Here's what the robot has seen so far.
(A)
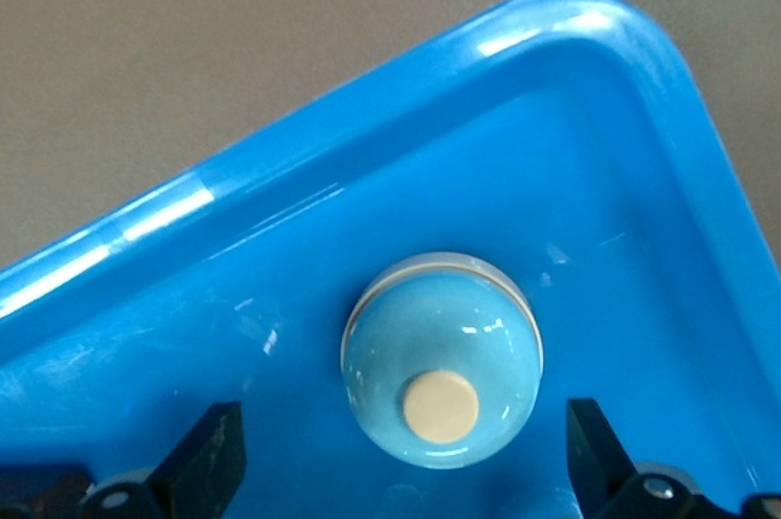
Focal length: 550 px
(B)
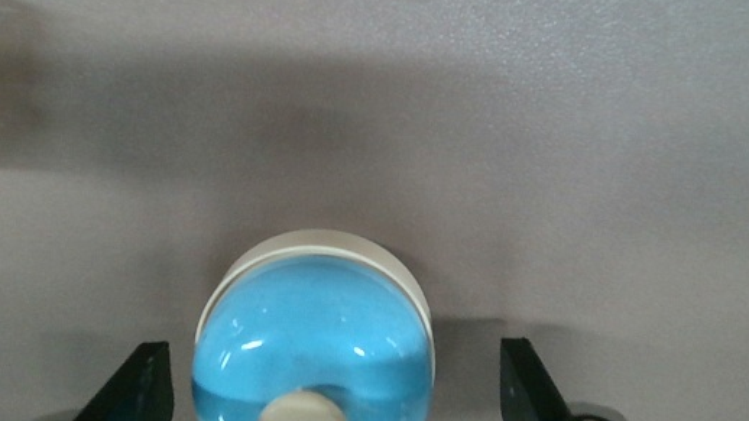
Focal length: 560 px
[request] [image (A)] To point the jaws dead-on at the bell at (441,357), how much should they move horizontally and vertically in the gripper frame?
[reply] right 1.1 centimetres, up 2.1 centimetres
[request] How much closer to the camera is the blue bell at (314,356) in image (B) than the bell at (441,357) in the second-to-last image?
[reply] 3.0 centimetres
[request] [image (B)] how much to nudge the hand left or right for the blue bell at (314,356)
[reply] left 0.2 centimetres
